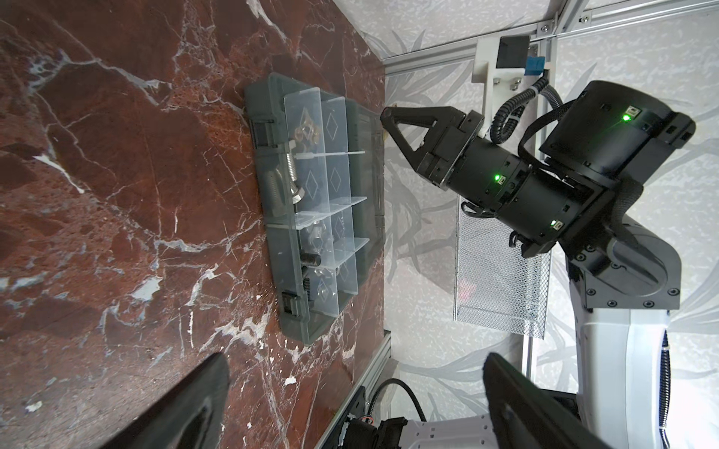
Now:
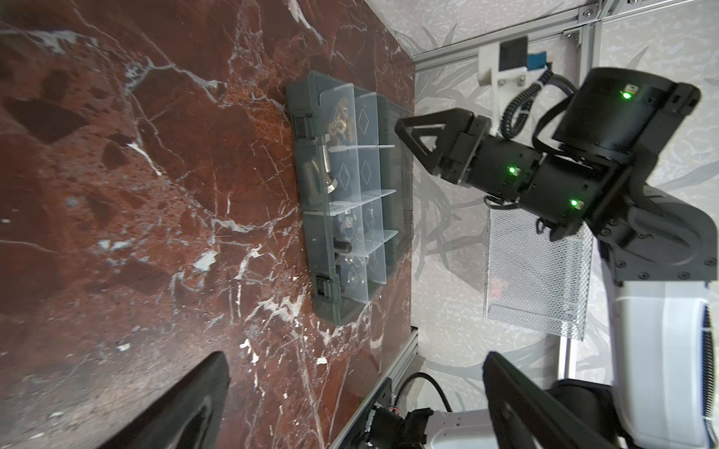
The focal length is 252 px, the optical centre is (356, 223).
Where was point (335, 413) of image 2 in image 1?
[306, 433]
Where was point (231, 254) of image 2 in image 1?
[180, 279]
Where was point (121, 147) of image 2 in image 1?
[24, 161]
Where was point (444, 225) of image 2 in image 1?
[415, 229]
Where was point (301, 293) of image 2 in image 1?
[265, 312]
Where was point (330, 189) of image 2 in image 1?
[297, 199]
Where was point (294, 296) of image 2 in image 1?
[257, 317]
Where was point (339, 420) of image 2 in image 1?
[310, 438]
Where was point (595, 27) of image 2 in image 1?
[552, 42]
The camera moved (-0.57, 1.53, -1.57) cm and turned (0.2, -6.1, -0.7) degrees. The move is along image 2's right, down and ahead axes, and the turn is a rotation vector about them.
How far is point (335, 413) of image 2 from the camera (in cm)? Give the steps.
Match in image 1: (306, 433)
Lens distortion: small, but non-square pixels can throw off triangulation
Depth ≈ 42.7 cm
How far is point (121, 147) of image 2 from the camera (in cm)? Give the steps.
Match in image 1: (24, 161)
Lens distortion: small
Without the rotation = (24, 161) rotated by (-0.2, 6.1, 0.7) degrees = (89, 166)
Shift in x = 89 - 121 = -32 px
Pixels from centre = 89 - 356 = -267 px
Depth = (focal length * move right - pixels from centre * move ahead) / shift = (252 * (-0.57) - (-267) * (-1.57)) / (-32) = (-143.64 - 419.19) / (-32) = -562.83 / (-32) = 17.6 cm
